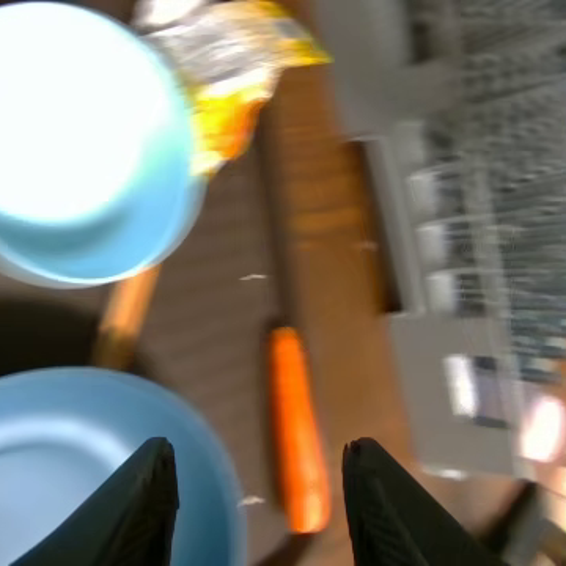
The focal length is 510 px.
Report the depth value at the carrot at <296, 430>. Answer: 341 mm
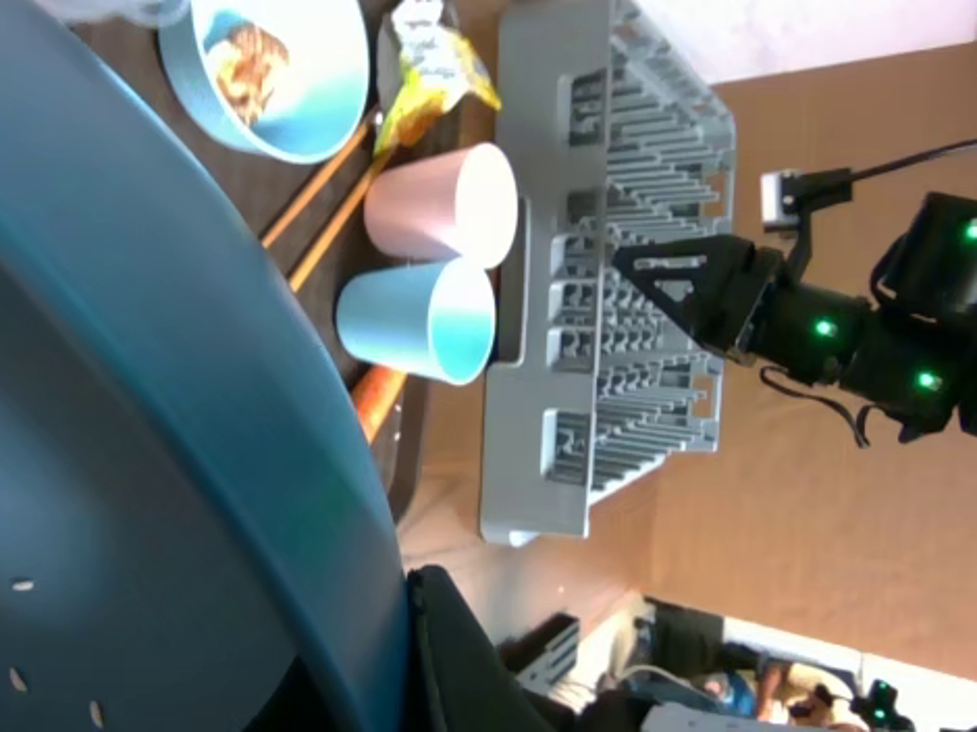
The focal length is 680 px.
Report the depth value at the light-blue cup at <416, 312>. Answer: 402 mm
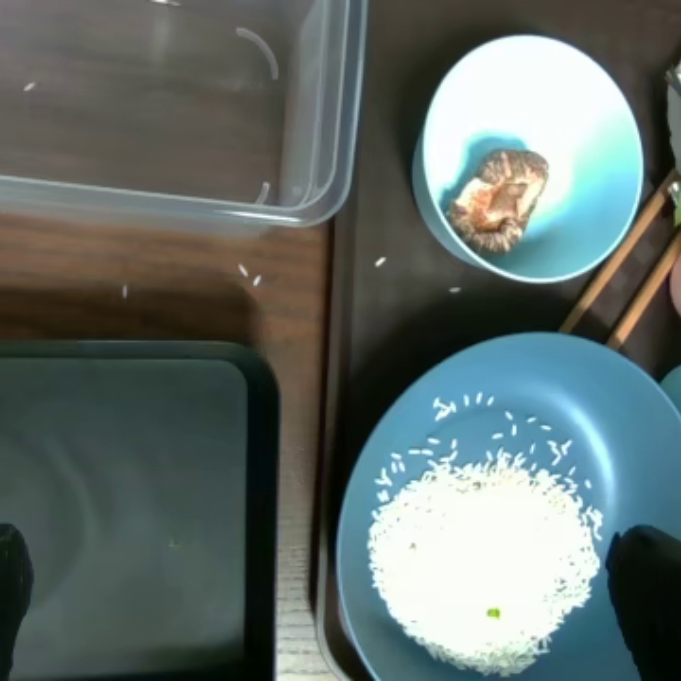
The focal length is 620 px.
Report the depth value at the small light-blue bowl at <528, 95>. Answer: 325 mm
